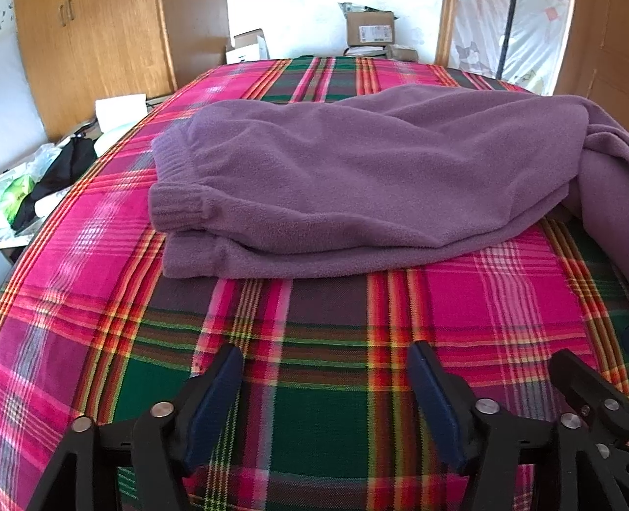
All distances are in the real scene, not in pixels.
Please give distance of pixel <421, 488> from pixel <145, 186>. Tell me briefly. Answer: Straight line: 26.6 cm.
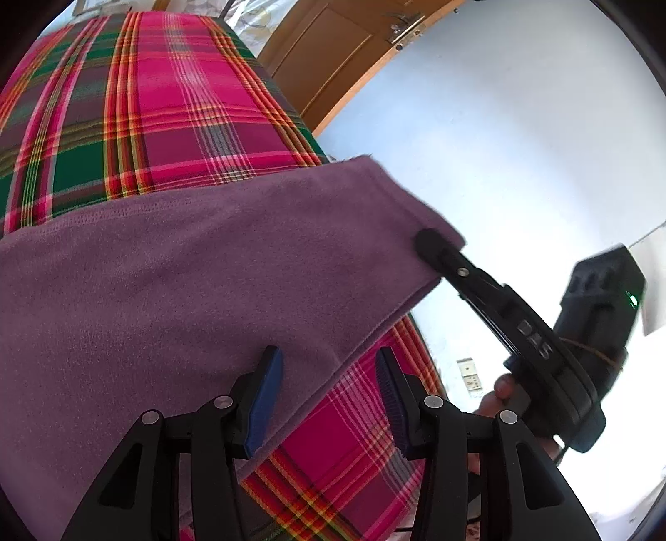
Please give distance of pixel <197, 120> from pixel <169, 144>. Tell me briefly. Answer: Straight line: 4.1 cm.
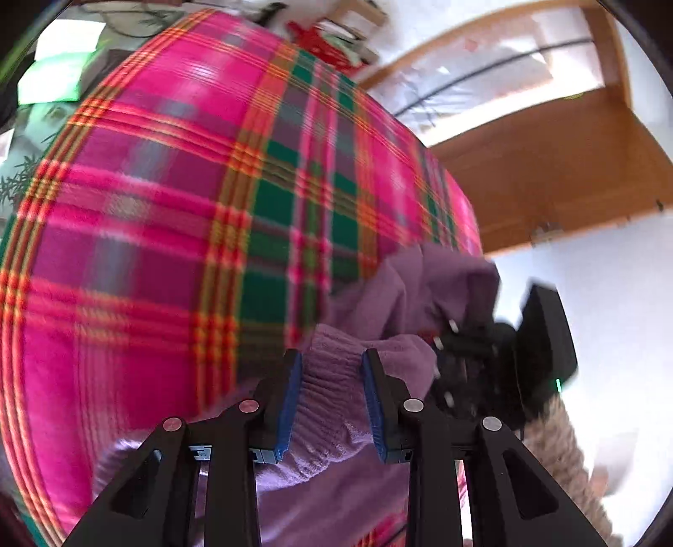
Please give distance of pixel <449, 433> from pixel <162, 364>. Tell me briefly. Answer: Straight line: 14.4 cm.
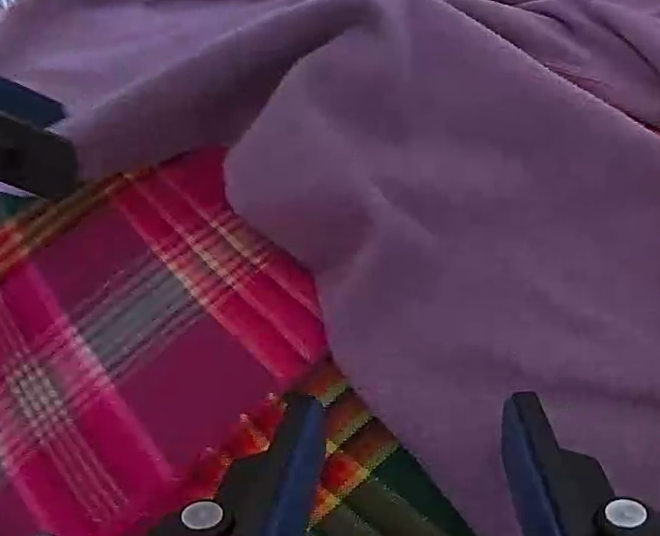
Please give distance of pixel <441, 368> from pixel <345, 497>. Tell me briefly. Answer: Straight line: 4.0 cm.
